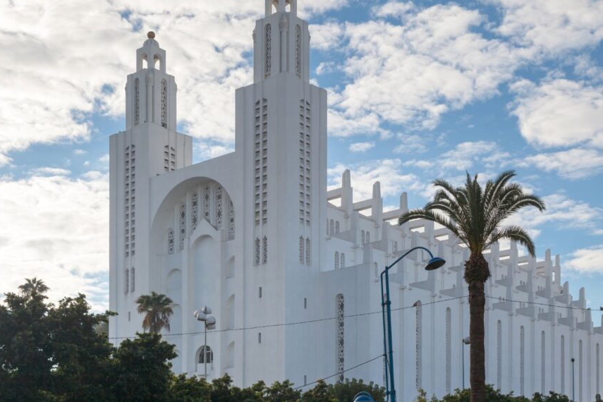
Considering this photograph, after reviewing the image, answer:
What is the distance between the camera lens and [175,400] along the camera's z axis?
3569 centimetres

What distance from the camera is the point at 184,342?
62.1m

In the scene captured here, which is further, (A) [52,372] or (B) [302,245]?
(B) [302,245]

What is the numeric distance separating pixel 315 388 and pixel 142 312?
785 inches

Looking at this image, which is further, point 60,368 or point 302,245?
point 302,245

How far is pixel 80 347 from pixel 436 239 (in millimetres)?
47680

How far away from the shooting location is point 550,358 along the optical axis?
254ft

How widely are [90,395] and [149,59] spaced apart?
3903cm

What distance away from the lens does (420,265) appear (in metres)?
67.2

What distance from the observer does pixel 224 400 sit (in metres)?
38.0

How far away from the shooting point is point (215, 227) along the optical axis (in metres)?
61.7

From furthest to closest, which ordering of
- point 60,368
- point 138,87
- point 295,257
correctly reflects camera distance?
point 138,87 > point 295,257 > point 60,368

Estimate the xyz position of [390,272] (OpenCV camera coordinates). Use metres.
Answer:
(5.54, 4.46, 62.04)

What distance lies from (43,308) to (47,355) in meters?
1.74

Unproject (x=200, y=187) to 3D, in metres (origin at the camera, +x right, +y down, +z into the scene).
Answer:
(-6.47, -0.84, 64.03)

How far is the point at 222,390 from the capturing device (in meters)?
38.5

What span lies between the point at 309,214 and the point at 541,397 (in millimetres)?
16710

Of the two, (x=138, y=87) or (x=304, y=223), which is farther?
(x=138, y=87)

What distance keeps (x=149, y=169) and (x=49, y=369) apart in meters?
32.7

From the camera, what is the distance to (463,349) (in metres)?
64.0

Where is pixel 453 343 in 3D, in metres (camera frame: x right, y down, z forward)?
(9.64, 9.08, 63.27)

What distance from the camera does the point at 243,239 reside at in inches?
2304

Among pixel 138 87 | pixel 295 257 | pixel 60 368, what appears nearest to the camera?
pixel 60 368
